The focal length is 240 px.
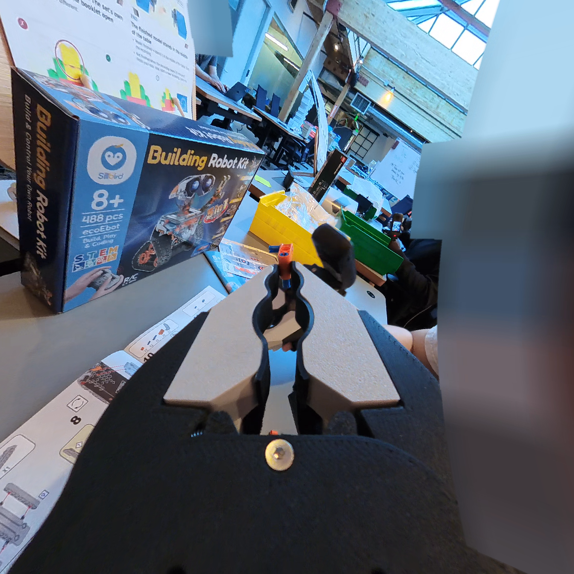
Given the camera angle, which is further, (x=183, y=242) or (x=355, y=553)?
(x=183, y=242)

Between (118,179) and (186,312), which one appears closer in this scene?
(118,179)

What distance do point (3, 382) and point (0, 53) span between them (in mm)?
277

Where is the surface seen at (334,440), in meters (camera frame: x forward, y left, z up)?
(0.052, -0.010, -0.033)

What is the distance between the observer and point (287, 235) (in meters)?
0.657

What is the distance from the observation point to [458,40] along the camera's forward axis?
4.929 metres

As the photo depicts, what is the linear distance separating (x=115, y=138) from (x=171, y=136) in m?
0.058

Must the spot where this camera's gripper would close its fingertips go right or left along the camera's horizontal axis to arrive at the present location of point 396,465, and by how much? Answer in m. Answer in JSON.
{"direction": "right", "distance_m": 0.022}

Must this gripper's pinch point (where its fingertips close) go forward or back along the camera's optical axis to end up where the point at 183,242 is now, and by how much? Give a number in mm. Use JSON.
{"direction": "forward", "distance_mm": 246}

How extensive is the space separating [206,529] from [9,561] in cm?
24.8

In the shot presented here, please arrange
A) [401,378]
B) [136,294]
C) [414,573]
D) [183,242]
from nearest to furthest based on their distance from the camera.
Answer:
[414,573], [401,378], [136,294], [183,242]

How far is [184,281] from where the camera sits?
1.380 ft

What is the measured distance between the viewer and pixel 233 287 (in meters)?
0.468

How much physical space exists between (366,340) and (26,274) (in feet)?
1.191

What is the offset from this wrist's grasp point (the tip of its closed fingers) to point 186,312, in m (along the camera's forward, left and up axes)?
(0.220, 0.155, -0.054)

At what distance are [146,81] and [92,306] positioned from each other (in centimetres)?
31.6

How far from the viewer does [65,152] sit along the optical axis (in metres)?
0.178

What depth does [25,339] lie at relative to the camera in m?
0.248

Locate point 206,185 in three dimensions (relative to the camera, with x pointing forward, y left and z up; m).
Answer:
(0.345, 0.115, 0.145)

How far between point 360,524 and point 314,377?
0.107 feet

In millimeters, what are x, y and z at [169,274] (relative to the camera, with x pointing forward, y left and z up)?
(415, 202, 22)

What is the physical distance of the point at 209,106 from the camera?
219.4 cm

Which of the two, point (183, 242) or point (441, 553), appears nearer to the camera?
point (441, 553)

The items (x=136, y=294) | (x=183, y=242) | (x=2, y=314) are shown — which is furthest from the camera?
(x=183, y=242)

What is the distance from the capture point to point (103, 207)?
231mm

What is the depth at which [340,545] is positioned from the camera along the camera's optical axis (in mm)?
39

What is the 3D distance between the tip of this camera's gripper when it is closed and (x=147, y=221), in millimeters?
230
